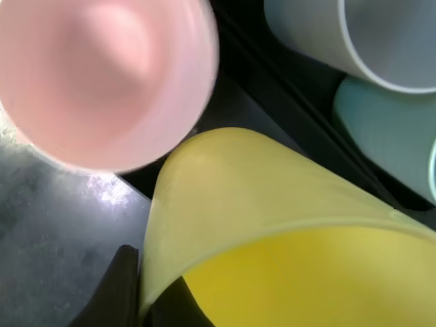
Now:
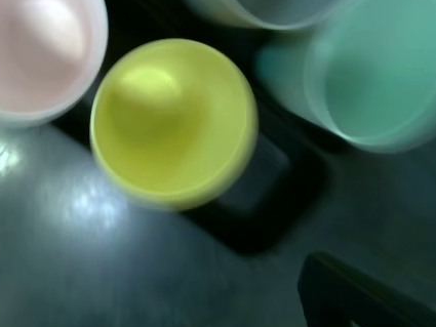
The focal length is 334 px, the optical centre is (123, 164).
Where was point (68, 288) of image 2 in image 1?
hidden
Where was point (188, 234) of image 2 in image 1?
hidden
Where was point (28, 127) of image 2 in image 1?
hidden
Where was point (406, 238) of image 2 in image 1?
out of view
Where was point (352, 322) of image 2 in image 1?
on the gripper
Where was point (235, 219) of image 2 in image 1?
hidden
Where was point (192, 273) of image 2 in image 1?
hidden
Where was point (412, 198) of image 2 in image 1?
out of view
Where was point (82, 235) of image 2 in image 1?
hidden
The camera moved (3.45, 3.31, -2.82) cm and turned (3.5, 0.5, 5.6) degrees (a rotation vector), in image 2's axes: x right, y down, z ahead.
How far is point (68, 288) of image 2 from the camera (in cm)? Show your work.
In image 1: hidden, so can't triangulate
Depth ≈ 27.1 cm
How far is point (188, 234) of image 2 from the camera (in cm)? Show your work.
In image 1: hidden, so can't triangulate
Depth ≈ 27.4 cm
